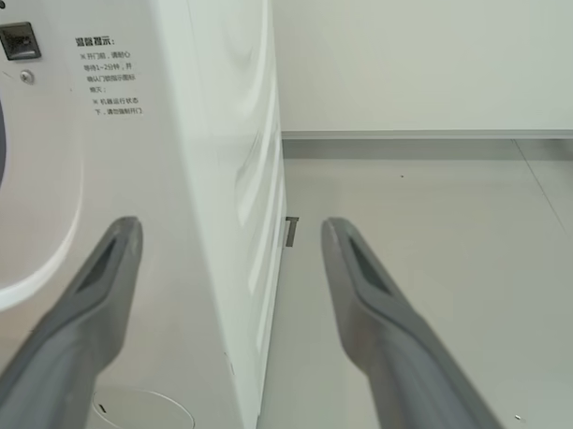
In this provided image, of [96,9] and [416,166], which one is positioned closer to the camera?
[96,9]

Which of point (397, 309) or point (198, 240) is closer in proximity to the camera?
point (397, 309)

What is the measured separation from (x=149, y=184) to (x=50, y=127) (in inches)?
3.10

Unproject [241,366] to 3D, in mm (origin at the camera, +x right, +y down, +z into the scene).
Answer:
(-46, 147, 443)

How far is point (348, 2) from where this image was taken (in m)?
0.826

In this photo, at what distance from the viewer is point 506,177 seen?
3.185ft

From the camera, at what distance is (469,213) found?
886mm

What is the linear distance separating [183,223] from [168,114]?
0.080 m

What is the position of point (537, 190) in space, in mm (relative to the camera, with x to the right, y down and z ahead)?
(456, -45, 933)

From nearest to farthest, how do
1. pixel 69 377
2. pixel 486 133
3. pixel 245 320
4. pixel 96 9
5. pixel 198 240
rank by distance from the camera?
pixel 69 377, pixel 96 9, pixel 198 240, pixel 245 320, pixel 486 133

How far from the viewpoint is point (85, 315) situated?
0.249 ft

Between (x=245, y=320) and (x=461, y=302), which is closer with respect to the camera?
(x=245, y=320)

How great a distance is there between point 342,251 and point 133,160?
208 millimetres

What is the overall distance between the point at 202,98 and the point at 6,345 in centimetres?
32.2

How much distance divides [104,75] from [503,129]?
0.869 meters

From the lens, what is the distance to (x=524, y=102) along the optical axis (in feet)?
3.010

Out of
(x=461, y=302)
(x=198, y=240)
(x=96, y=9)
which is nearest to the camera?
(x=96, y=9)

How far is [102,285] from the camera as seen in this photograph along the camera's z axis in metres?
0.083

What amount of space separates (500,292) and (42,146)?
2.199ft

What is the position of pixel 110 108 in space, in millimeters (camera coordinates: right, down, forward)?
(-104, -63, 258)

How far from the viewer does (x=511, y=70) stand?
88.5 cm

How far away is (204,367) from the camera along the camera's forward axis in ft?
1.355

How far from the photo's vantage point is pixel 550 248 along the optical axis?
809mm
